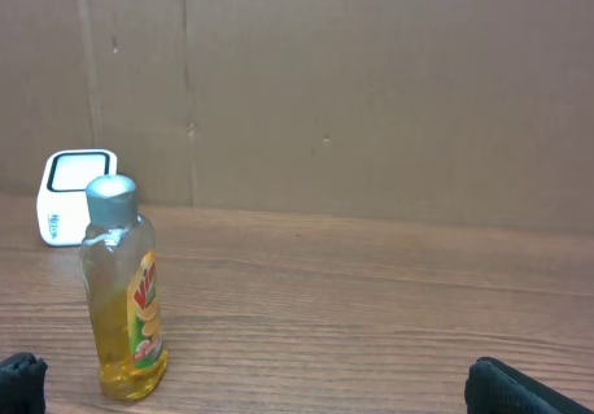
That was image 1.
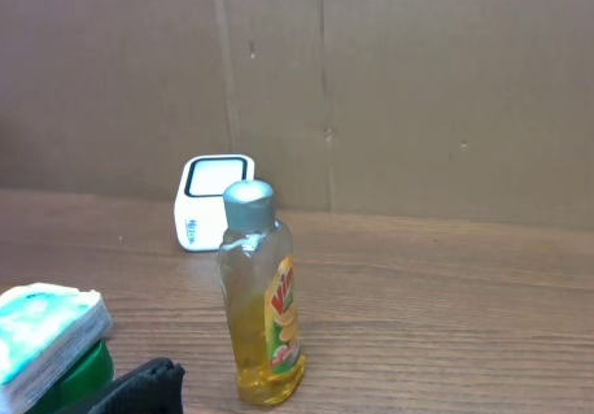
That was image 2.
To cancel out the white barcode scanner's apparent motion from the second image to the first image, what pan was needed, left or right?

left

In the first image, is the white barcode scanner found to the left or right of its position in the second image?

left

